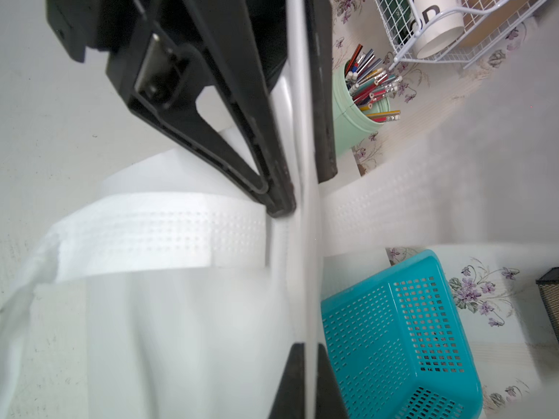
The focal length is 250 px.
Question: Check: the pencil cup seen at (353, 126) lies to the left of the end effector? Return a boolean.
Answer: false

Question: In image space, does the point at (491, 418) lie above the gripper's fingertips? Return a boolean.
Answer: false

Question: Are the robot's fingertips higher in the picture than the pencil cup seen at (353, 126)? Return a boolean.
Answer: false

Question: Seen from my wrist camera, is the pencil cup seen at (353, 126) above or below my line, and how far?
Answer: up 38 millimeters

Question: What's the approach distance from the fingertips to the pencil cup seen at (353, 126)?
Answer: ~317 millimeters

